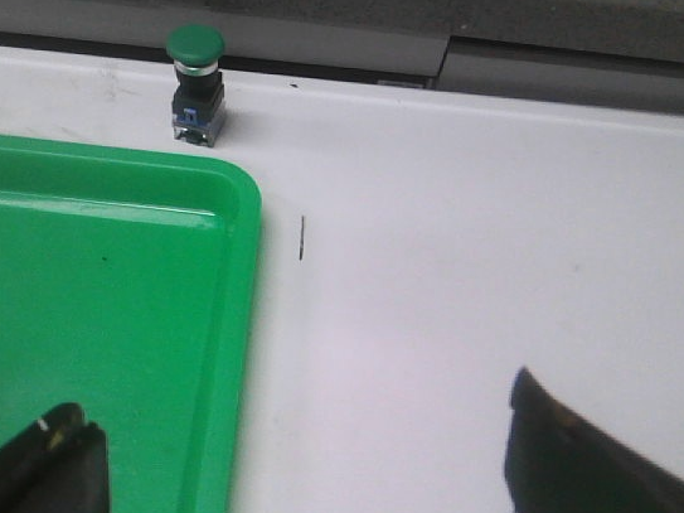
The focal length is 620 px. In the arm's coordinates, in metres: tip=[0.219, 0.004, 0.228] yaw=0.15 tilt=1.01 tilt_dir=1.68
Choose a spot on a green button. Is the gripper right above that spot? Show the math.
Green button: at (194, 43)
Where the gripper would land: below the picture
Gap right in the picture ~ -0.057 m
Gap up in the picture ~ 0.321 m
Picture right, in the arm's axes = (cos(yaw), sin(yaw)) = (cos(0.15), sin(0.15)) = (0.989, 0.149)
Picture up, in the arm's axes = (-sin(yaw), cos(yaw)) = (-0.149, 0.989)
Move = gap right * picture right + gap up * picture up = -0.057 * (0.989, 0.149) + 0.321 * (-0.149, 0.989) = (-0.104, 0.309) m
Target = tip + move = (0.219, 0.004) + (-0.104, 0.309) = (0.115, 0.313) m
Distance to move = sqrt((-0.104)**2 + 0.309**2) = 0.326 m
Lined up (within 0.02 m)? 0.326 >= 0.02, so no
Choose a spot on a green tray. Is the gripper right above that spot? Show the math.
Green tray: at (64, 272)
Where the gripper would land: below the picture
Gap right in the picture ~ -0.131 m
Gap up in the picture ~ 0.187 m
Picture right, in the arm's axes = (cos(yaw), sin(yaw)) = (cos(0.15), sin(0.15)) = (0.989, 0.149)
Picture up, in the arm's axes = (-sin(yaw), cos(yaw)) = (-0.149, 0.989)
Move = gap right * picture right + gap up * picture up = -0.131 * (0.989, 0.149) + 0.187 * (-0.149, 0.989) = (-0.157, 0.165) m
Target = tip + move = (0.219, 0.004) + (-0.157, 0.165) = (0.062, 0.169) m
Distance to move = sqrt((-0.157)**2 + 0.165**2) = 0.228 m
Lined up (within 0.02 m)? 0.228 >= 0.02, so no
